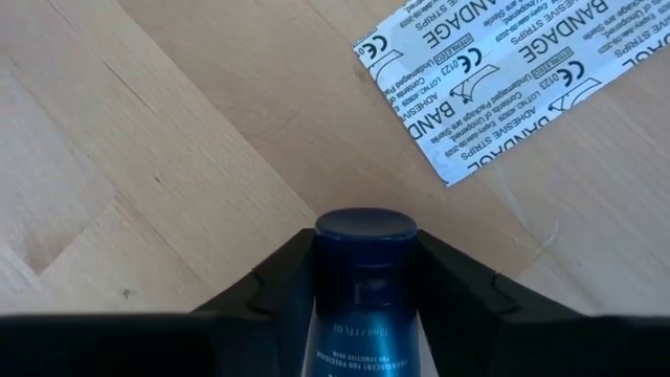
Query: What's the extra depth of the surface at (264, 254) beyond the dark blue tube at (365, 274)?
Result: It's 3.0 cm deeper.
Query: What's the extra depth of the surface at (23, 297) beyond the white bandage strip at (492, 72)?
Result: It's 2.4 cm deeper.
Query: does the surface at (139, 307) sit further than 28 cm away from the lens
True or false?
Result: False
Query: Find the depth of the surface at (534, 34).
Result: Maybe 10.3 cm.
Query: What distance separates the surface at (437, 27) from the camera?
Result: The camera is 10.6 cm from the surface at (437, 27).
Query: does the surface at (526, 139) exceed 20 cm in distance from the camera
True or false?
Result: False
Query: Checking: how far is the surface at (472, 34) from my camera right now?
Result: It's roughly 10.5 cm from the lens.
Query: How far would I have to move to get from the dark blue tube at (365, 274) to the white bandage strip at (492, 72) in a straight line?
Result: My estimate is 7.3 cm.
